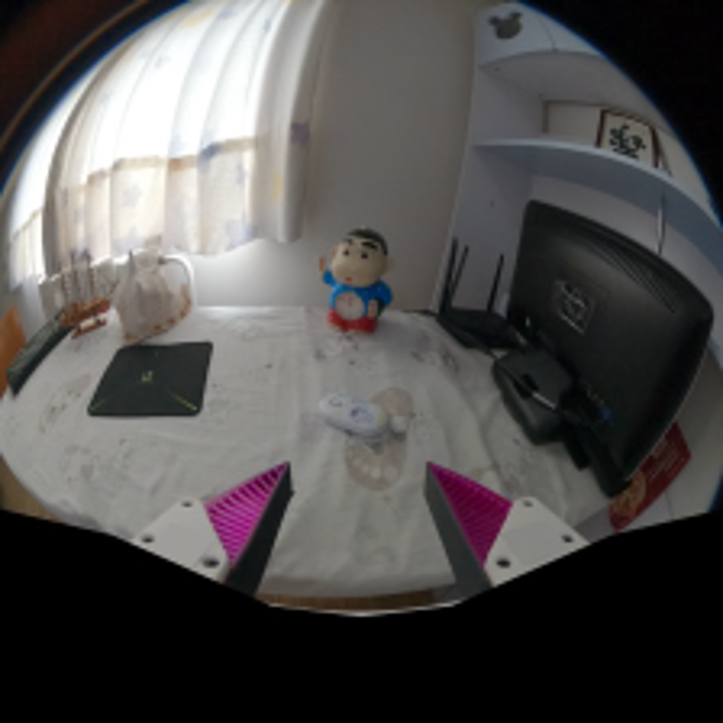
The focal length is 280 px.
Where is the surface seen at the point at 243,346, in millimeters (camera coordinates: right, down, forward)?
(-236, -27, 530)

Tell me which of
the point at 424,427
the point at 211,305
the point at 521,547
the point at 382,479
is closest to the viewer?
the point at 521,547

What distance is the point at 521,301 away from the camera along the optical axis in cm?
55.3

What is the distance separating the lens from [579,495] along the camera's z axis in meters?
0.324

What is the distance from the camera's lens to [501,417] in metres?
0.465

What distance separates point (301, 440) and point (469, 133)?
3.049ft

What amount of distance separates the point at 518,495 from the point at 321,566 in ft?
0.951

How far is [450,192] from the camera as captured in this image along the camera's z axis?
74.6 centimetres

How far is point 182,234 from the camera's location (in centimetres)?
64.8

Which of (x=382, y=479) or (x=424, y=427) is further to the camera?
(x=424, y=427)

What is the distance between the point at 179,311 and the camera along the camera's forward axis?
0.578 m

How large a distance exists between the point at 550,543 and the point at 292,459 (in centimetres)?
33.2

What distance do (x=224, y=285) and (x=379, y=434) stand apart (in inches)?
29.82

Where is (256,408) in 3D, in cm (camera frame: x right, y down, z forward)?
(-16.2, 7.4, 41.0)

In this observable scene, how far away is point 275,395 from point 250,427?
0.252 ft

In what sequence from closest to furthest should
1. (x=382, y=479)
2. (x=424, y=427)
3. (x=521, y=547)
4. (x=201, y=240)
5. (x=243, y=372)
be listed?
(x=521, y=547), (x=382, y=479), (x=424, y=427), (x=243, y=372), (x=201, y=240)

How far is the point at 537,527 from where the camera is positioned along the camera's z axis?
0.242 ft

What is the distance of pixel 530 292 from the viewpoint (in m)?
0.504

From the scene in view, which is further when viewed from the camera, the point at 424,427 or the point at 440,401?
the point at 440,401

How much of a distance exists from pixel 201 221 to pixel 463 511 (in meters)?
0.835

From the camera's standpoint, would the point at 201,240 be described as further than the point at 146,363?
Yes

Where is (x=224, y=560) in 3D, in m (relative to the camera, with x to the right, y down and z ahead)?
(-0.043, 0.062, 0.063)

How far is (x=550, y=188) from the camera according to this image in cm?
61.7
